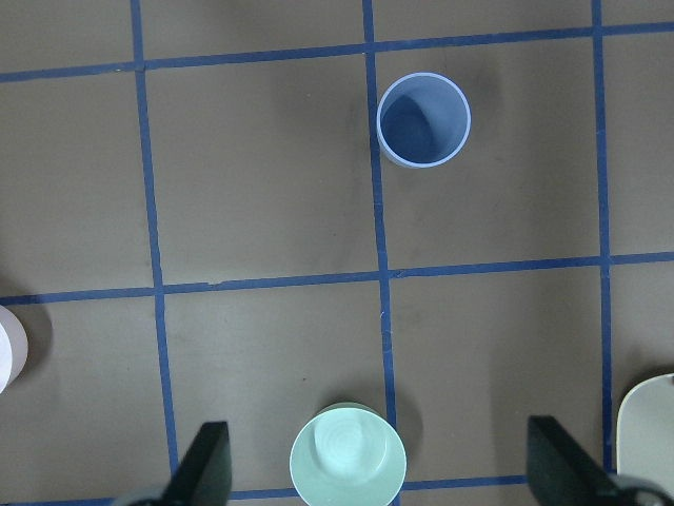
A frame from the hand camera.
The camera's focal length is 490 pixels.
Point (566, 369) is how far from the camera? Reply in plain English.
Answer:
From the lens, point (566, 369) is about 53.5 cm away.
Is point (216, 349) nearer than 80 cm to the camera or not? Answer yes or no.
Answer:
Yes
Along the viewing direction, how far away is point (114, 254)? Reply in plain English.
Answer:
In this image, the depth of point (114, 254) is roughly 53.2 cm.
So how far away from us is point (298, 273) in this picture? Reply in plain English.
Answer:
From where the picture was taken, point (298, 273) is about 53.0 cm away.
Need depth of point (297, 347) from the camera. Reply in plain English.
Answer:
From where the picture was taken, point (297, 347) is about 53.7 cm away.
I'd like the distance from the camera to point (246, 180). Reply in plain English.
Answer:
The depth of point (246, 180) is 52.3 cm.
